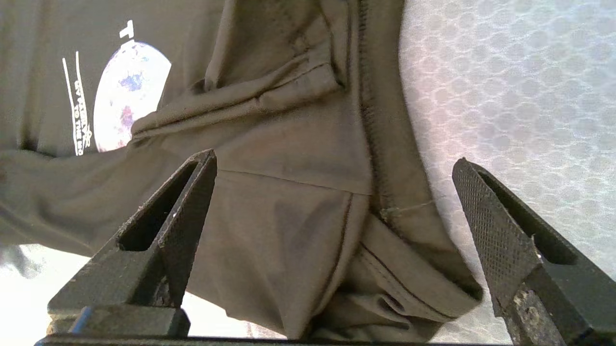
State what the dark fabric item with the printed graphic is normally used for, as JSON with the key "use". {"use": "wearing as clothing"}
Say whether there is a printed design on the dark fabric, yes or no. Yes, there is.
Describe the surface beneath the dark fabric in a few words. A white, textured surface
What depth does the camera see the garment at column 289, row 144 at? 18.2 centimetres or so.
